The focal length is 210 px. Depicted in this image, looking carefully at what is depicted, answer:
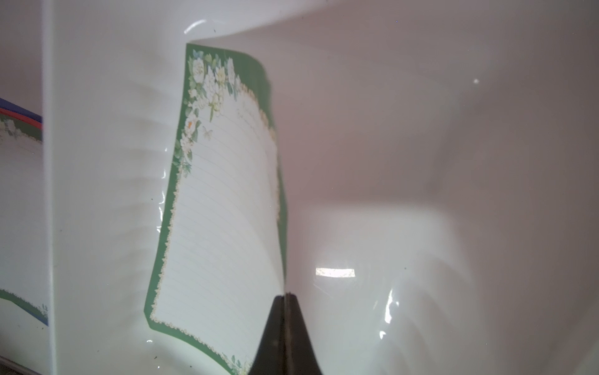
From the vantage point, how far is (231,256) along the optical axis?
0.183 metres

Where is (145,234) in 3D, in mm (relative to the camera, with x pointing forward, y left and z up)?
(205, 140, -43)

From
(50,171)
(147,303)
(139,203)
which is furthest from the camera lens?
(147,303)

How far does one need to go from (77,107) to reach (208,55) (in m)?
0.093

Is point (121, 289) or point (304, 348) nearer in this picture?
point (304, 348)

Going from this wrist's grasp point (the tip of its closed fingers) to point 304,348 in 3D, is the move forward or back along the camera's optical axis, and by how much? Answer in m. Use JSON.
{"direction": "back", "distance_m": 0.032}

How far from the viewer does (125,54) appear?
15.1cm

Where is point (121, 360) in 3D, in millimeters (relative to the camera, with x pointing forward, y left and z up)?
(216, 173, -166)

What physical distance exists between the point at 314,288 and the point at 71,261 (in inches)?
7.42

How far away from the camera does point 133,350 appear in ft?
0.742

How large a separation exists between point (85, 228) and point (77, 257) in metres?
0.023

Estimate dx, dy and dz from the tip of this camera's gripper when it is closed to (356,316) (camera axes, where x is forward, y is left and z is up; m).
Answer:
(0.060, -0.050, -0.039)

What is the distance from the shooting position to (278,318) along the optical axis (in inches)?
3.03

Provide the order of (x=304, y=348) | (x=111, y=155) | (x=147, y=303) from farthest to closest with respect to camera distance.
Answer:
(x=147, y=303) > (x=111, y=155) > (x=304, y=348)

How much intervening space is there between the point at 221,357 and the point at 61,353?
129 millimetres

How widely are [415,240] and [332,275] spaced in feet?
0.201

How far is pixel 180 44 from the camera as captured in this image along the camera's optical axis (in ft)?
0.515

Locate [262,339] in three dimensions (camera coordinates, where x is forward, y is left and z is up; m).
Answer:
(0.069, 0.009, -0.047)

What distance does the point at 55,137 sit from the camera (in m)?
0.137

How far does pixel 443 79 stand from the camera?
11.2cm

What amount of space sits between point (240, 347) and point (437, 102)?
0.788 ft

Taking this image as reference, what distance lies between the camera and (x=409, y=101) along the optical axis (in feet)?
0.395

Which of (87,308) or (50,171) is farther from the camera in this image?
(87,308)

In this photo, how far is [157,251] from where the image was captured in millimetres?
210

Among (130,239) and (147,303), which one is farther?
(147,303)

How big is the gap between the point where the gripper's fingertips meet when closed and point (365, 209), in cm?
7.5

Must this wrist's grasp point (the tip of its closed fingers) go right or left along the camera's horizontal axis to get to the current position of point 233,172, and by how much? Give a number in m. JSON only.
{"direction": "left", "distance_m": 0.045}
